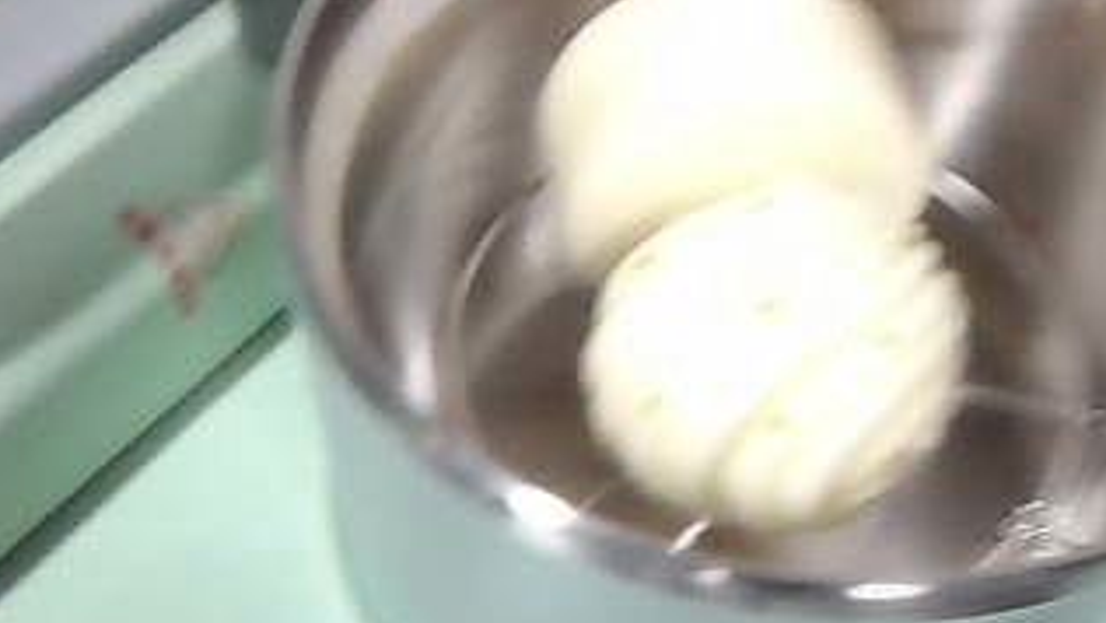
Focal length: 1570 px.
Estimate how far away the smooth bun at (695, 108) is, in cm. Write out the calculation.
True span ≈ 6.2 cm
Endpoints: (536, 147), (893, 61)
Apparent span = √((893 − 536)² + (147 − 61)²) = 367 px
Depth = focal length × true span ÷ apparent span = 1570 × 6.2 ÷ 367 = 26.5 cm
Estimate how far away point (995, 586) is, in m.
0.188
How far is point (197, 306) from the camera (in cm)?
28.2
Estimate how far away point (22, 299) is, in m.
0.260
